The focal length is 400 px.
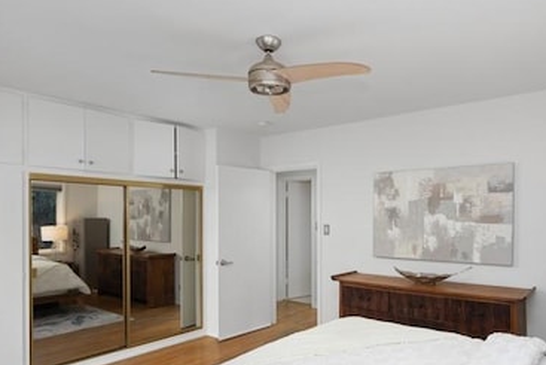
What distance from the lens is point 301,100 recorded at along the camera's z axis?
12.2ft

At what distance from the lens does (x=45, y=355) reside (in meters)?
3.76

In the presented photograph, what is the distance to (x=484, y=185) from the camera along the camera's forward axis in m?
3.40

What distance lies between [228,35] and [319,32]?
523 millimetres

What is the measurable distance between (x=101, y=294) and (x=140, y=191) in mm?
1082

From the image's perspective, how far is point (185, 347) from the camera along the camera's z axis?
4.39 metres

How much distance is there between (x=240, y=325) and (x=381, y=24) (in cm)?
370

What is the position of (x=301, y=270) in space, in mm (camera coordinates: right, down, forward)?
(513, 1519, 6793)

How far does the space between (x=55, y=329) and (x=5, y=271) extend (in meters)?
0.68

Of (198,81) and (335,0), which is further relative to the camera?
(198,81)

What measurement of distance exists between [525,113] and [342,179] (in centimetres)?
196

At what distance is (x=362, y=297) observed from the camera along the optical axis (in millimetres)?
3704

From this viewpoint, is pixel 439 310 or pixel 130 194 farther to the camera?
pixel 130 194

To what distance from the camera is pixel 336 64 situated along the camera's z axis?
214 cm

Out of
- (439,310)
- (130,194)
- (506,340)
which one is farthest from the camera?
(130,194)

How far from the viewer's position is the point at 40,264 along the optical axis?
12.5 feet

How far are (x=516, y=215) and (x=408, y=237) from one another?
1.04m

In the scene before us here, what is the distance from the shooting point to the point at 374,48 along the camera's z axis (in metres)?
2.59

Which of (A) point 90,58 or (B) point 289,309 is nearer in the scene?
(A) point 90,58

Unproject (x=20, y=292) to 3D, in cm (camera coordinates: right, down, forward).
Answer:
(-204, 94, 365)

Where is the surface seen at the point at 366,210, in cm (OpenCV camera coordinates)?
(104, 32, 429)

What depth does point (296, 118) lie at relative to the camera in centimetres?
438

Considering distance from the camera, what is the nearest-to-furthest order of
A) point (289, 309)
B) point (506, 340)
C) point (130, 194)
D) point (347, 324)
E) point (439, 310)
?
point (506, 340) < point (347, 324) < point (439, 310) < point (130, 194) < point (289, 309)
